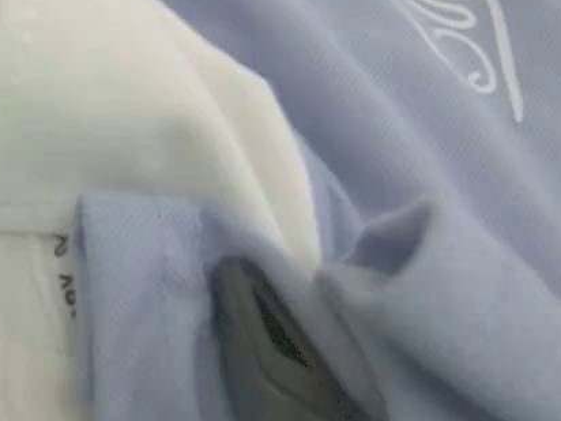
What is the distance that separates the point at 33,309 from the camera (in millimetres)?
97

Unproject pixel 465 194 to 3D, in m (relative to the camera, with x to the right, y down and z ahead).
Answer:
(0.033, -0.003, 0.141)

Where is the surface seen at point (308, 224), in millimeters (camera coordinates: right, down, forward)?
(4, 2, 112)

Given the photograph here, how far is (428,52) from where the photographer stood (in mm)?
154

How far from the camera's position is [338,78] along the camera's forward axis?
0.137 metres

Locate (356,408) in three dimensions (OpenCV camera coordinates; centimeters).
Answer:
(0.9, 2.4, 8.6)

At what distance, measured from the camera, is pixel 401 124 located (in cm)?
13.9

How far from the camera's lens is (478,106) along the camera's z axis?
0.502 ft

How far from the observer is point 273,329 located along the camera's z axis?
95 mm

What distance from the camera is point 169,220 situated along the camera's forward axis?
101mm

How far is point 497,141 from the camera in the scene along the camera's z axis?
15.0 centimetres

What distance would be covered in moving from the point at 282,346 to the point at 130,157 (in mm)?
35

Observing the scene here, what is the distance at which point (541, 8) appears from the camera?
182mm

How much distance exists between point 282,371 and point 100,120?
43mm
